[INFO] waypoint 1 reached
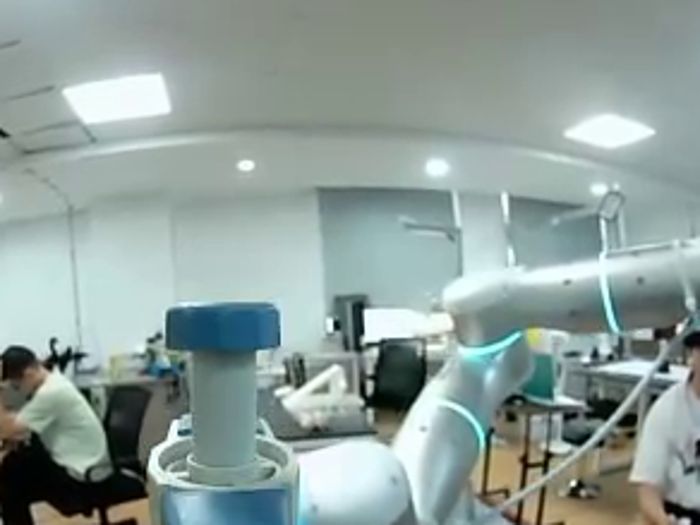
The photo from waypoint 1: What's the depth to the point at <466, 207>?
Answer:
20.3 feet
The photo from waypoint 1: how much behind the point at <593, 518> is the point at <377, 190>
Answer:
11.0 feet
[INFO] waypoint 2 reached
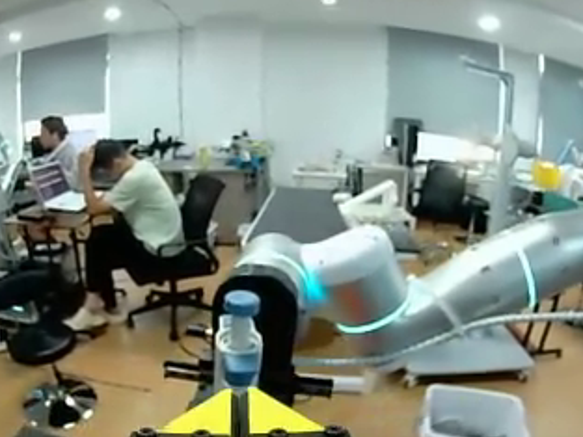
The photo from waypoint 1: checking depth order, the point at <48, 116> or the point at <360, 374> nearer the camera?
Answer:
the point at <48, 116>
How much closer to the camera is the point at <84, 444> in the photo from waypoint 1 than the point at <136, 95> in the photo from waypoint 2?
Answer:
9.2 feet
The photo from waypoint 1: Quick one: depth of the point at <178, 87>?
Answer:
9.6 feet
